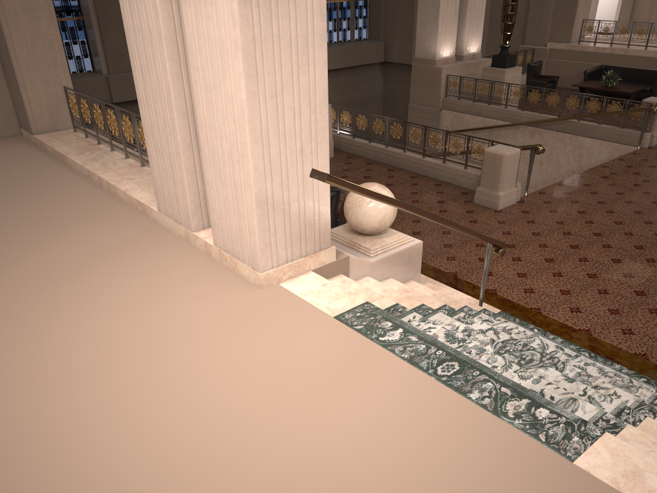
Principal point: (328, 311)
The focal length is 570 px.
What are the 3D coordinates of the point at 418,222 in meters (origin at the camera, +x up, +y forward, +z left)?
(1.24, 7.86, -1.24)

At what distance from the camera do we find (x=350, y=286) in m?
4.61

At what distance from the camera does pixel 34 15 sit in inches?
296

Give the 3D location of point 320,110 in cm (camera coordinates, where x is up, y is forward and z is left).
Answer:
(143, 403, 6)

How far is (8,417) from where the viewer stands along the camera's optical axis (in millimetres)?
3115

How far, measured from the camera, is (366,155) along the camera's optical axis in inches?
415

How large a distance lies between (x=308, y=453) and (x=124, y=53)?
1565cm

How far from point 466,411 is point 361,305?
1255mm

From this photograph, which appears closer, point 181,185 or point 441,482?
point 441,482

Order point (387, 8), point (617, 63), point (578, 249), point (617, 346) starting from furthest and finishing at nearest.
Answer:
point (387, 8) → point (617, 63) → point (578, 249) → point (617, 346)

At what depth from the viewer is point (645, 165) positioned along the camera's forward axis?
9.82 m

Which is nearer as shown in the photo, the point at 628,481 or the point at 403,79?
the point at 628,481

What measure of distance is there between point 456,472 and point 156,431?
1558mm

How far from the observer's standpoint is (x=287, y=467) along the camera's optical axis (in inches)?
109

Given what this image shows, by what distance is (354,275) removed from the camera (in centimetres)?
493

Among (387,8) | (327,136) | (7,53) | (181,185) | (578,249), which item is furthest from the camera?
(387,8)

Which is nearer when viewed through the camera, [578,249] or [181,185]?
[181,185]

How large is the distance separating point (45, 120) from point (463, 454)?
310 inches

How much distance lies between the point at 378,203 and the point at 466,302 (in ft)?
4.17

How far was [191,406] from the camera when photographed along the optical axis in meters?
3.17

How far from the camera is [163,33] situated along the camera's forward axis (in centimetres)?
414

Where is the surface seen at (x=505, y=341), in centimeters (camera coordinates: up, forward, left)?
(-23, 433, -135)

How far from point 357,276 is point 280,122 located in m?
1.59
